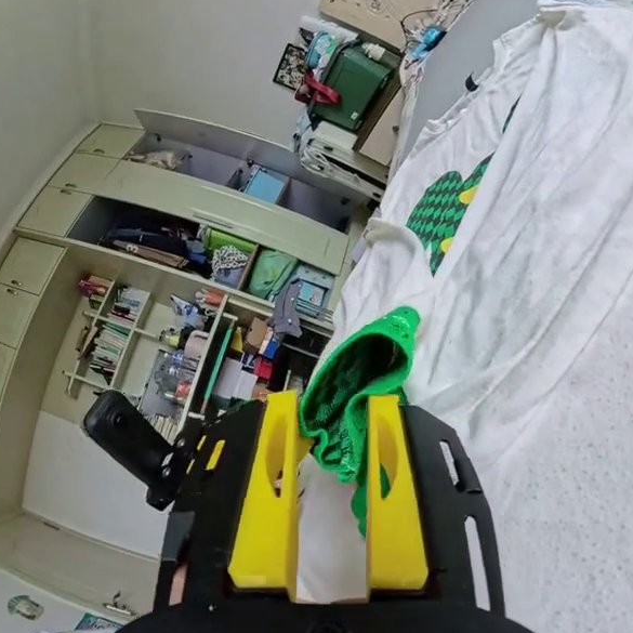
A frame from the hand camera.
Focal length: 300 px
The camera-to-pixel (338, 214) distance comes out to three hundred sixty centimetres.
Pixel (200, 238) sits two hundred eighty-five centimetres from the camera.
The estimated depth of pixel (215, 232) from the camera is two hundred eighty-two centimetres.
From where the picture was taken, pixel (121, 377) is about two hundred sixty-three centimetres away.
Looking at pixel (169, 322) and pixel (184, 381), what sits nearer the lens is pixel (184, 381).
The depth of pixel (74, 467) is two hundred twenty-two centimetres.
